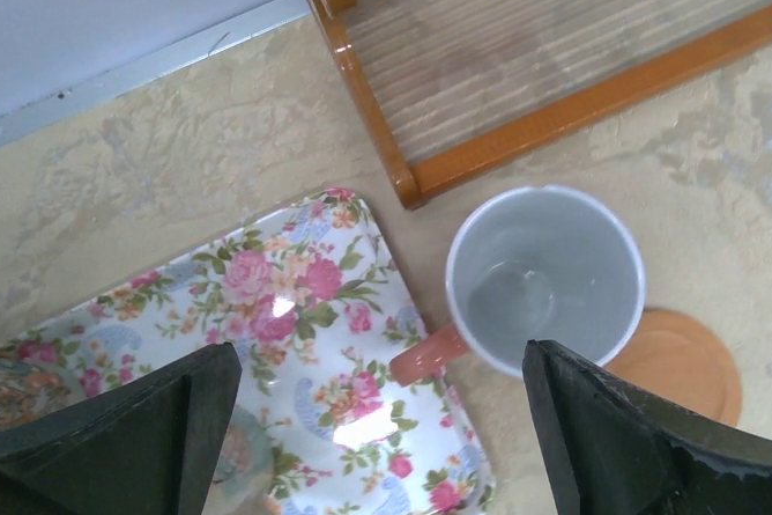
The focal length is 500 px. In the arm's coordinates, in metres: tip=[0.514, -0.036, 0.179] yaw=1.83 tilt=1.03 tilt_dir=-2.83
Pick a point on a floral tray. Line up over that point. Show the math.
Floral tray: pixel (290, 288)
Where the gripper would land: (405, 359)
Error right in the picture ≈ -0.079 m
Error up in the picture ≈ 0.045 m
Picture right, in the arm's axes = (cos(yaw), sin(yaw)) = (cos(1.83), sin(1.83)) = (-0.256, 0.967)
Picture up, in the arm's axes = (-sin(yaw), cos(yaw)) = (-0.967, -0.256)
Move = error right × picture right + error up × picture up = -0.079 × (-0.256, 0.967) + 0.045 × (-0.967, -0.256) = (-0.023, -0.088) m
Target = tip + move = (0.514, -0.036) + (-0.023, -0.088) = (0.491, -0.124) m
Length of the move = √((-0.023)² + (-0.088)²) = 0.091 m
Lined up already (within 0.02 m)? 0.091 ≥ 0.02, so no
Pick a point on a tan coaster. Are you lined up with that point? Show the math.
Tan coaster: pixel (675, 360)
Where the gripper would land: (405, 359)
Error right in the picture ≈ 0.151 m
Error up in the picture ≈ 0.000 m
Picture right, in the arm's axes = (cos(yaw), sin(yaw)) = (cos(1.83), sin(1.83)) = (-0.256, 0.967)
Picture up, in the arm's axes = (-sin(yaw), cos(yaw)) = (-0.967, -0.256)
Move = error right × picture right + error up × picture up = 0.151 × (-0.256, 0.967) + 0.000 × (-0.967, -0.256) = (-0.039, 0.146) m
Target = tip + move = (0.514, -0.036) + (-0.039, 0.146) = (0.475, 0.110) m
Length of the move = √((-0.039)² + 0.146²) = 0.151 m
Lined up (within 0.02 m)? 0.151 ≥ 0.02, so no
